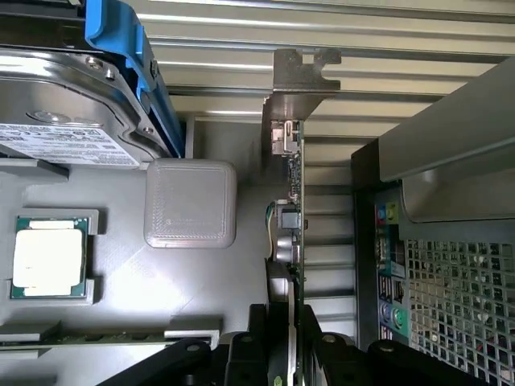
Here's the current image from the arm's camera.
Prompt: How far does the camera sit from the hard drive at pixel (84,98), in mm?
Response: Roughly 108 millimeters from the viewpoint.

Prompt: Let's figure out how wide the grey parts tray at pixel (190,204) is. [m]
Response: 0.03 meters, roughly.

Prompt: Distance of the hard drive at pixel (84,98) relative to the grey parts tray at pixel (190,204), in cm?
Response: That's roughly 5 centimeters.

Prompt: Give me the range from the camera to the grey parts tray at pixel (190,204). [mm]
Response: Estimated at 98 millimeters.

